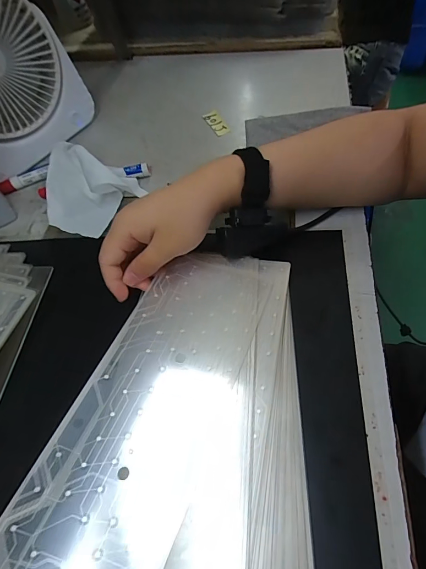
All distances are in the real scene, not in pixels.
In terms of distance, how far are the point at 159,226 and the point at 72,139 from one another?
320 millimetres

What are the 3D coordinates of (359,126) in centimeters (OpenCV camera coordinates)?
(14.9, -15.9, 31.7)

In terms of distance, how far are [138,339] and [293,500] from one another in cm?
18.0

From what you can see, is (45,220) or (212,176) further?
(45,220)

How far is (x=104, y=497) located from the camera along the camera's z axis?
250mm

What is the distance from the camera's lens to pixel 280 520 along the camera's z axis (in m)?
0.230

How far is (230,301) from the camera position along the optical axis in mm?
317

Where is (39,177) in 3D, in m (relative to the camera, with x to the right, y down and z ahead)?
(-0.228, -0.145, 0.488)

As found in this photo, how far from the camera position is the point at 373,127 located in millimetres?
315

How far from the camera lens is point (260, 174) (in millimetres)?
307

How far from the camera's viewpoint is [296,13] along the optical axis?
57.8cm

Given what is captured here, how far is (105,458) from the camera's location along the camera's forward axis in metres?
0.261

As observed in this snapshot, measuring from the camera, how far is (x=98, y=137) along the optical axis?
20.81 inches

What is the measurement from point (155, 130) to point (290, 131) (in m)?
0.200

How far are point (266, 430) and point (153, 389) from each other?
0.099 m

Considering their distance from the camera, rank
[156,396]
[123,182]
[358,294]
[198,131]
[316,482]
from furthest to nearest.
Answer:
[198,131], [123,182], [358,294], [156,396], [316,482]

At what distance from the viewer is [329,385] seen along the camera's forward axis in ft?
0.896

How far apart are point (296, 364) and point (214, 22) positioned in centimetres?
64.9

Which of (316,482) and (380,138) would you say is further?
(380,138)

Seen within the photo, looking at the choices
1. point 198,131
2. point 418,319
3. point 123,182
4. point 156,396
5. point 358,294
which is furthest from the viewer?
point 418,319

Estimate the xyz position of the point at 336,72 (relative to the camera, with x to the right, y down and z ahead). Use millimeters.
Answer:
(205, -348, 523)

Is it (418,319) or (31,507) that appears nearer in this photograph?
(31,507)

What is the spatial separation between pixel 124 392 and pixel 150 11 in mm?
687
